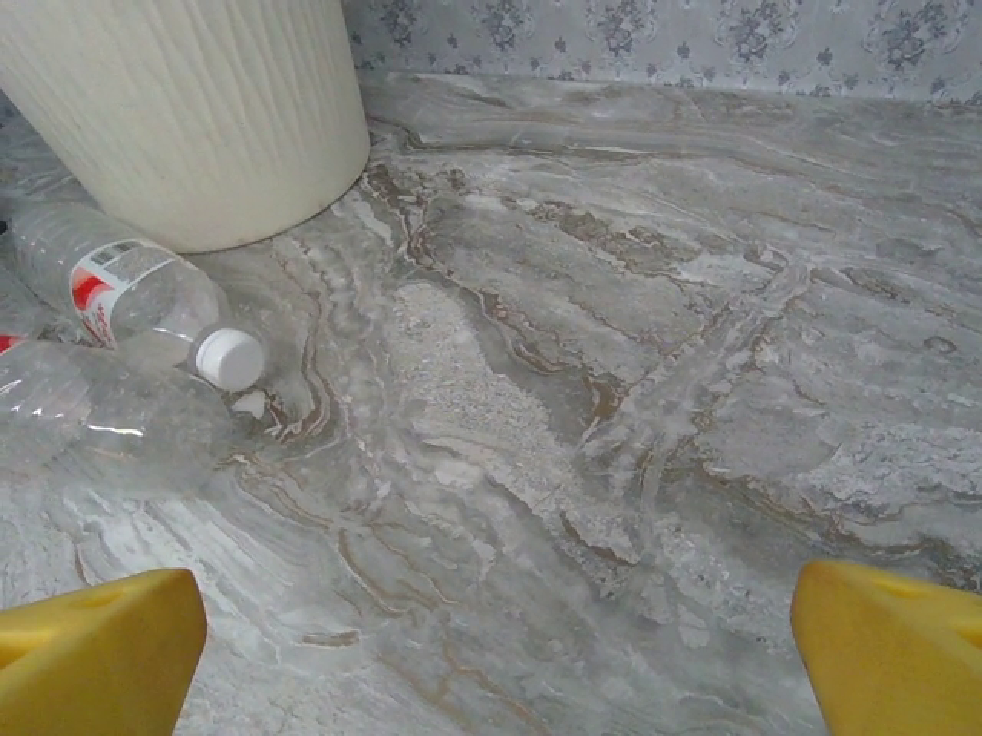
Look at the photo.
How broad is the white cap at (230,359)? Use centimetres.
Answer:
about 3.2 centimetres
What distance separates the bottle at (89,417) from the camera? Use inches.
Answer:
about 10.6 inches
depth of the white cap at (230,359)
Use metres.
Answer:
about 0.309 metres
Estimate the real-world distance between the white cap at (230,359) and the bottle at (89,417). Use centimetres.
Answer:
about 6.7 centimetres
